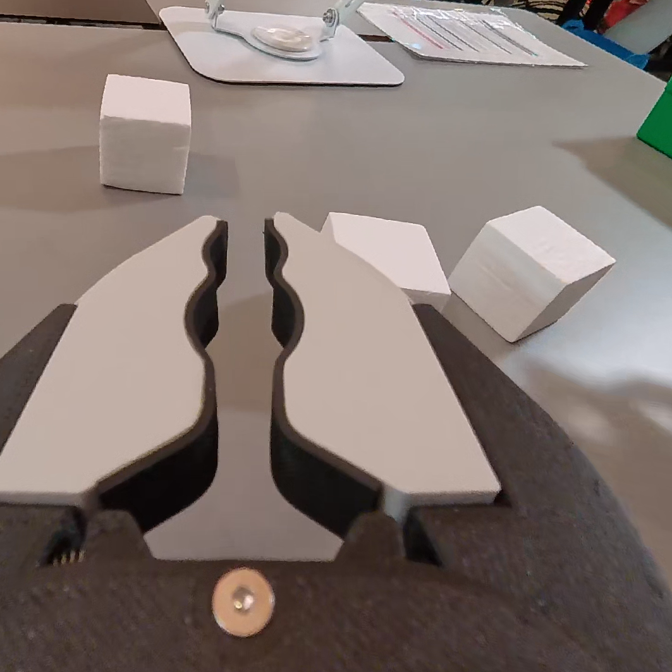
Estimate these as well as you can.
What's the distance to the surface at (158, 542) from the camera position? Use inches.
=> 7.0 in
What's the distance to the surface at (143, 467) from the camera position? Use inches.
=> 2.6 in
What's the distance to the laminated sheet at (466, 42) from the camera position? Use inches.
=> 25.6 in
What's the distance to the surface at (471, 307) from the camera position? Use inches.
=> 11.9 in
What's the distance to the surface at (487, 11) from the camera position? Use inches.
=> 31.0 in
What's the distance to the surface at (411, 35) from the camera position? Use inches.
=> 24.0 in
